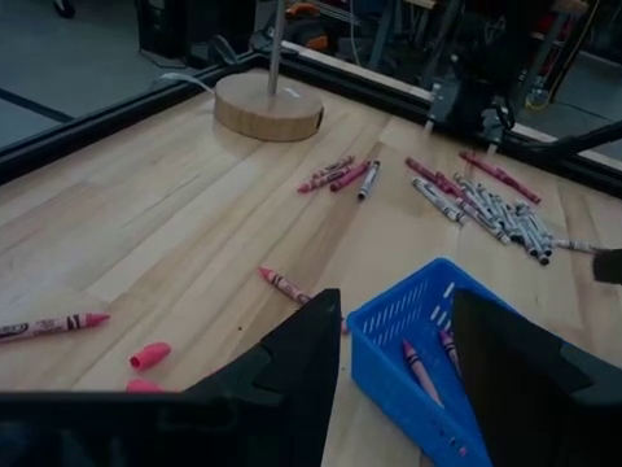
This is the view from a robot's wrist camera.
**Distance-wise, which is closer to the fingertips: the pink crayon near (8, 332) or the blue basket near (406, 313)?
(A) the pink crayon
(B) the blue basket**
B

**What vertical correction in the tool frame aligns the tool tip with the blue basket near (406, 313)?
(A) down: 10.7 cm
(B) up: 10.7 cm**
A

